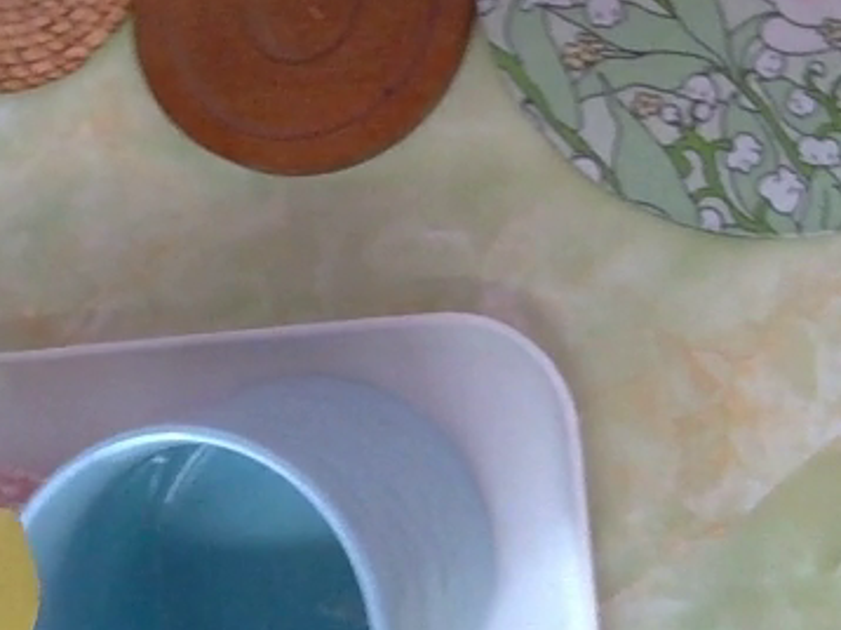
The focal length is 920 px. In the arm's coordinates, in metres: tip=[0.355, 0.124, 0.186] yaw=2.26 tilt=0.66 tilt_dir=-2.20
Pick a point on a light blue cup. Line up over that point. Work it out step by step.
Light blue cup: pixel (268, 577)
Going straight down, the gripper lands at: (600, 431)
Error right in the image: about -0.094 m
Error up in the image: about -0.039 m
Image right, in the arm's axes = (cos(yaw), sin(yaw)) = (cos(2.26), sin(2.26)) = (-0.636, 0.772)
Image up, in the arm's axes = (-sin(yaw), cos(yaw)) = (-0.772, -0.636)
Move = error right * image right + error up * image up = -0.094 * (-0.636, 0.772) + (-0.039) * (-0.772, -0.636) = (0.090, -0.048) m
New position = tip + move = (0.355, 0.124) + (0.090, -0.048) = (0.445, 0.076) m
Length of the move = sqrt(0.090^2 + (-0.048)^2) = 0.102 m
Lined up before the move (within 0.02 m)? 0.102 >= 0.02, so no
